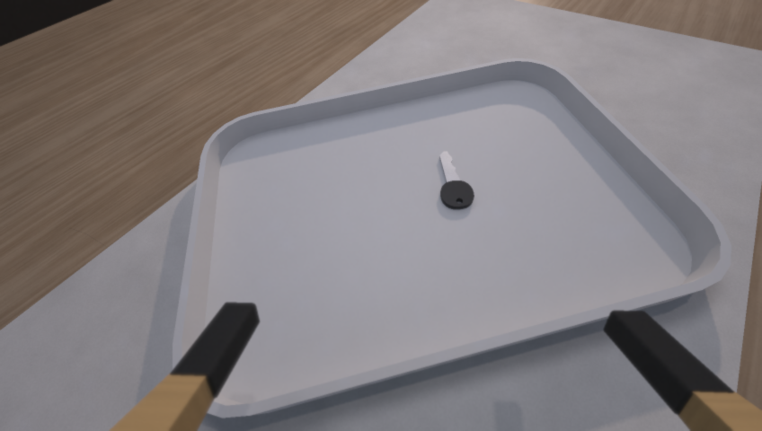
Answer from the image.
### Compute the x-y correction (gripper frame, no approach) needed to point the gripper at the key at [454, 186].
Slide 2.8 cm right and 0.2 cm up.

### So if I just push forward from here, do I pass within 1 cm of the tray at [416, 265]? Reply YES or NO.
NO.

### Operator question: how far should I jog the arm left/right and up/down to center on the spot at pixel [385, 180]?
1.5 cm left and 0.1 cm up, then it's aligned.

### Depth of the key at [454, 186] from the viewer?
Looks like 17.7 cm.

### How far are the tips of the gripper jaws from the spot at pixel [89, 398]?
It measures 17.2 cm.

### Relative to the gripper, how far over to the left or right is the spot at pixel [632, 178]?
My estimate is 13.7 cm right.

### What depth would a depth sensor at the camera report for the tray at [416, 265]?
Somewhere near 15.5 cm.

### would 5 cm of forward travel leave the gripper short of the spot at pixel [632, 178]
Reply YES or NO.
YES.

